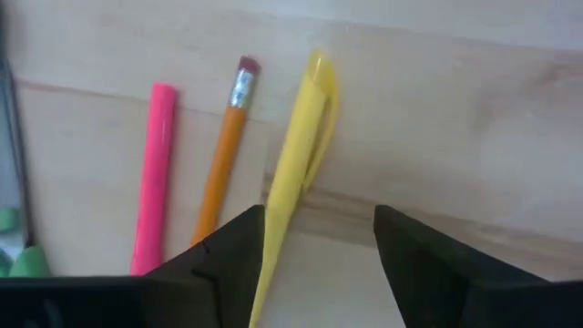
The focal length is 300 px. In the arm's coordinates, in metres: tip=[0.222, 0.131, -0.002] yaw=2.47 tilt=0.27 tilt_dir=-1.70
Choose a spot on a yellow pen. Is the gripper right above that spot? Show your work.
Yellow pen: at (296, 173)
Spot straight below the gripper: (321, 203)
Gap right in the image ≈ -0.011 m
Gap up in the image ≈ 0.013 m
Image right, in the arm's axes = (cos(yaw), sin(yaw)) = (cos(2.47), sin(2.47)) = (-0.783, 0.622)
Image up, in the arm's axes = (-sin(yaw), cos(yaw)) = (-0.622, -0.783)
Move = gap right × image right + gap up × image up = -0.011 × (-0.783, 0.622) + 0.013 × (-0.622, -0.783) = (0.001, -0.017) m
Target = tip + move = (0.222, 0.131) + (0.001, -0.017) = (0.223, 0.114) m
Length of the move = √(0.001² + (-0.017)²) = 0.017 m
Lined up (within 0.02 m)? 0.017 < 0.02, so yes
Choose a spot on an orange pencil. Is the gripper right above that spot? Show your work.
Orange pencil: at (223, 146)
Spot straight below the gripper: (321, 203)
Gap right in the image ≈ -0.042 m
Gap up in the image ≈ 0.024 m
Image right, in the arm's axes = (cos(yaw), sin(yaw)) = (cos(2.47), sin(2.47)) = (-0.783, 0.622)
Image up, in the arm's axes = (-sin(yaw), cos(yaw)) = (-0.622, -0.783)
Move = gap right × image right + gap up × image up = -0.042 × (-0.783, 0.622) + 0.024 × (-0.622, -0.783) = (0.018, -0.045) m
Target = tip + move = (0.222, 0.131) + (0.018, -0.045) = (0.240, 0.086) m
Length of the move = √(0.018² + (-0.045)²) = 0.048 m
Lined up (within 0.02 m)? 0.048 ≥ 0.02, so no
